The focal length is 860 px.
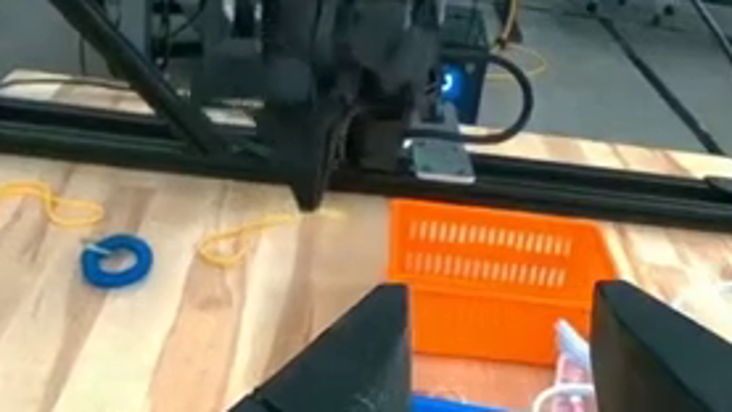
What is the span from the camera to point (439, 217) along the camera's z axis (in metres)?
0.618

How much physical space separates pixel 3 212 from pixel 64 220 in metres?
0.044

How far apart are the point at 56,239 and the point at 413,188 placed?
28.2 cm

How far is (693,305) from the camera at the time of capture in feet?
2.097

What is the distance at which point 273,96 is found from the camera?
0.509 m

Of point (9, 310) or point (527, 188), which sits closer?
point (9, 310)

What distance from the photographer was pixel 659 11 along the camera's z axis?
179.04 inches

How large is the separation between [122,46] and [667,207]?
0.484 m

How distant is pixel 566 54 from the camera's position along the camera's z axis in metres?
3.930

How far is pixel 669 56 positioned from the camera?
4.084 m

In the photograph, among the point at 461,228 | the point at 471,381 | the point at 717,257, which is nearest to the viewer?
the point at 471,381

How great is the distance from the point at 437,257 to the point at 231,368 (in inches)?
6.92

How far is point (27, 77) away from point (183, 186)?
26.0 centimetres

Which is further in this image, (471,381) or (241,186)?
(241,186)

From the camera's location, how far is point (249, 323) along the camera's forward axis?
557 mm

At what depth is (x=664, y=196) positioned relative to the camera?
2.575 feet

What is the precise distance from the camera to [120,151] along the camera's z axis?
72.5 cm

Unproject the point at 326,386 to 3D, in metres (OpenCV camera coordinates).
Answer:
(-0.003, 0.016, 0.077)

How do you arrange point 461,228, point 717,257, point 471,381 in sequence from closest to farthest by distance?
1. point 471,381
2. point 461,228
3. point 717,257

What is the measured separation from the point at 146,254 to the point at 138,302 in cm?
4.5

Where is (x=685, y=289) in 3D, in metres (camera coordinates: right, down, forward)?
(0.250, 0.065, 0.658)

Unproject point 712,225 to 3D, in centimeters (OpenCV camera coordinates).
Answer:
(31.2, 1.8, 75.5)

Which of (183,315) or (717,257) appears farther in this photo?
(717,257)
